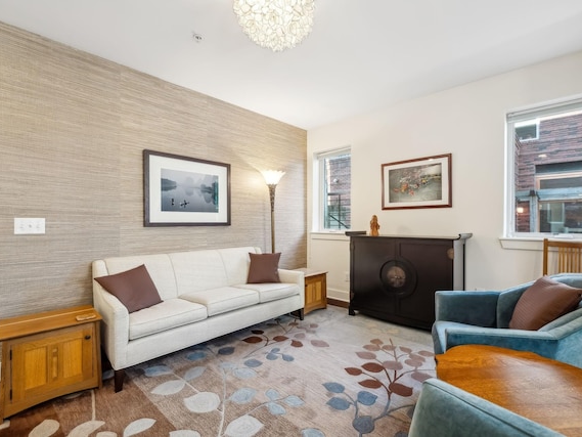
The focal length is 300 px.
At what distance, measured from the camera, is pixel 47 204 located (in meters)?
2.47

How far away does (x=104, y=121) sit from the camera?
9.11ft

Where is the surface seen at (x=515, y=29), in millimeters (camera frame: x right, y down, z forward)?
(1733, -1462, 2202)

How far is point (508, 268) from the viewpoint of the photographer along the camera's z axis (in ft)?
9.32

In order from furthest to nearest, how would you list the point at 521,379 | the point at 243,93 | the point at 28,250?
the point at 243,93 → the point at 28,250 → the point at 521,379

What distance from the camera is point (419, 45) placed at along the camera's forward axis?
244 centimetres

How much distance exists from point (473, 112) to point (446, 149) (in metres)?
0.45

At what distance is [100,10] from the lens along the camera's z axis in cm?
216

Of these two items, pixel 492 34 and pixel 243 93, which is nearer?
pixel 492 34

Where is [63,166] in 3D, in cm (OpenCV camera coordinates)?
(-189, -44, 256)

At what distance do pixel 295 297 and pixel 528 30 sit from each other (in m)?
3.19

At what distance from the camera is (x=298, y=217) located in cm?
455

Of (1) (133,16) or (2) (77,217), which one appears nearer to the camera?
(1) (133,16)

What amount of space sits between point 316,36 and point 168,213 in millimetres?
2215

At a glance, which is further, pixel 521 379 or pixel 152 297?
pixel 152 297

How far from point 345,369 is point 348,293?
185 cm

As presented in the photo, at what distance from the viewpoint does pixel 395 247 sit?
3.26 metres

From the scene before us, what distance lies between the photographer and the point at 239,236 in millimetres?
3833

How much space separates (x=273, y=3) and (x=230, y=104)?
2.11 meters

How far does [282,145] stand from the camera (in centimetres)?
437

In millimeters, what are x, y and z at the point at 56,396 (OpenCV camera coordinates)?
(-1517, 1157, 1996)

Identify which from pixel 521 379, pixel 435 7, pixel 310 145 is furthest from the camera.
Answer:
pixel 310 145

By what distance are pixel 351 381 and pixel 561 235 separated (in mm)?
2377
